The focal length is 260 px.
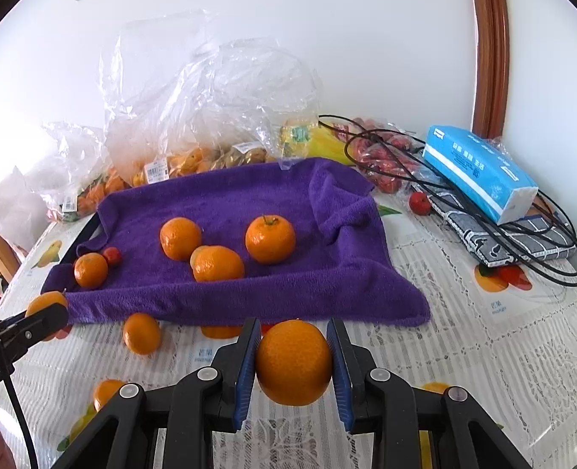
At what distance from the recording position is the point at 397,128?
0.409 metres

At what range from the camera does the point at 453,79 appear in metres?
0.404

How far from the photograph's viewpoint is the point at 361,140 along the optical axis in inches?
14.67

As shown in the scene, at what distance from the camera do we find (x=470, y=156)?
25.2 centimetres

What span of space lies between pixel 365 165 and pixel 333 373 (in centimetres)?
30.0

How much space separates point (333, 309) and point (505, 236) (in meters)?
0.208

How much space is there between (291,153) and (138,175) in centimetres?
28.8

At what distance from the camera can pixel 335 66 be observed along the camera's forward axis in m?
0.413

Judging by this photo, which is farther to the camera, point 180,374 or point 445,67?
point 445,67

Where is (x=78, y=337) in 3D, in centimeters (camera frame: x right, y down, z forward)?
(-21.5, 9.7, 18.6)

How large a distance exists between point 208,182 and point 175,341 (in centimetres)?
22.4

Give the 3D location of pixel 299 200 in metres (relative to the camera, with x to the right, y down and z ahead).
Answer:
(0.013, -0.041, 0.317)

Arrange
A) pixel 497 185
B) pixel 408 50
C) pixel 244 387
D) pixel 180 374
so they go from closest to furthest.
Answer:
pixel 244 387
pixel 180 374
pixel 497 185
pixel 408 50

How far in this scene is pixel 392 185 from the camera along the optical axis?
31.5 cm

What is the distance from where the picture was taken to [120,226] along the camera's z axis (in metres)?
0.322

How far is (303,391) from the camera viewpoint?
85 mm

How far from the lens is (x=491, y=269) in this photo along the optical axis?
7.80 inches

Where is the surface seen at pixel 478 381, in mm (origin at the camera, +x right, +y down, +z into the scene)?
(136, 101, 127)

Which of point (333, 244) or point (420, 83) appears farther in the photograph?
point (420, 83)

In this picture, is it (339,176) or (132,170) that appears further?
(132,170)

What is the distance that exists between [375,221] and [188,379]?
0.190 m

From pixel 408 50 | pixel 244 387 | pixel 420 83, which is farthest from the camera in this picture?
pixel 420 83

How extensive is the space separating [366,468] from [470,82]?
0.668 meters
